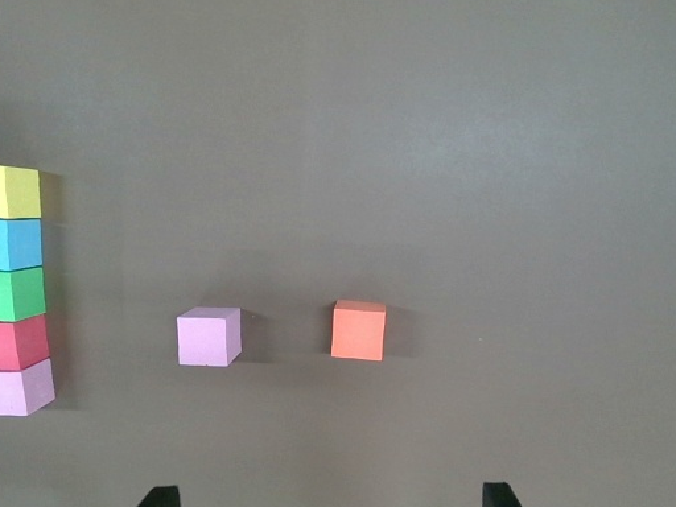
In pixel coordinates, is x of the green block near x=9, y=297 minus x of the purple block near x=209, y=330 positive or negative?
A: positive
B: negative
B

Which way does the purple block near x=209, y=330 slide in the picture if it's pulled away from the pink block near x=15, y=394, left or right?
A: right
B: left
A

Say someone nudges the green block near x=9, y=297 straight toward the middle of the picture. Would it slide left or right?
A: left
B: right
B

Swinging the camera to the right, is the pink block near x=15, y=394 lost from view later or earlier than the middle of the current shot?
A: later
B: earlier
B

